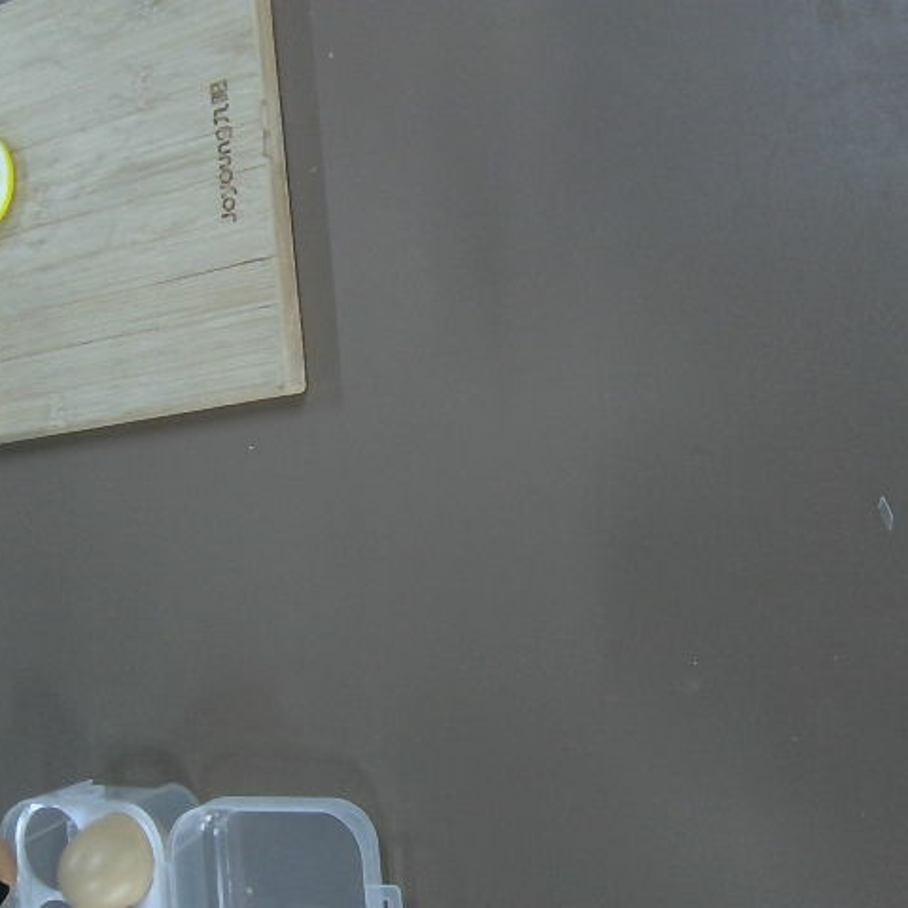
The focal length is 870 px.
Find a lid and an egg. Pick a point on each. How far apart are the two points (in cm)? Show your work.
Lid: at (244, 852), depth ≈ 43.1 cm
Egg: at (106, 869), depth ≈ 39.8 cm
Gap in the image plane ≈ 5.3 cm
Depth gap = 43.1 - 39.8 = 3.3 cm
Straight-line distance = √(gap in the image plane² + depth gap²) = √(5.3² + 3.3²) = 6.2 cm
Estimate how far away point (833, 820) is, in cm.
34.1
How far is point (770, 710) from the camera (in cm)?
35.0
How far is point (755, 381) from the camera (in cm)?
35.4
